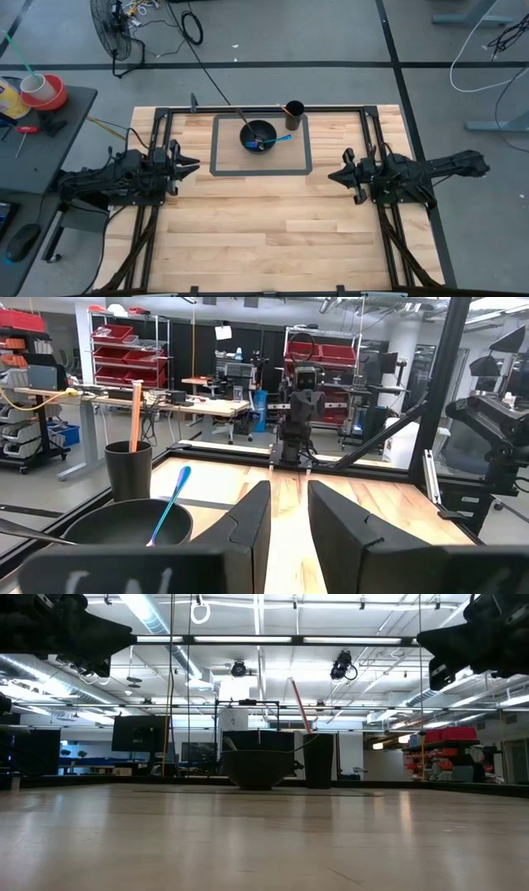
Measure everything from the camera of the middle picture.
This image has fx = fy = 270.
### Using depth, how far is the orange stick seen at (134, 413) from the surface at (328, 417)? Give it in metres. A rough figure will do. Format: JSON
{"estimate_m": 4.2}

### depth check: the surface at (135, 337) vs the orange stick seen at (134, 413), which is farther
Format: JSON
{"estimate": "surface at (135, 337)"}

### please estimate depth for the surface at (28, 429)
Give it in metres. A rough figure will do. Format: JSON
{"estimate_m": 2.4}

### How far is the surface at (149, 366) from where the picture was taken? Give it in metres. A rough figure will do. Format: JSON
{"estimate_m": 4.4}

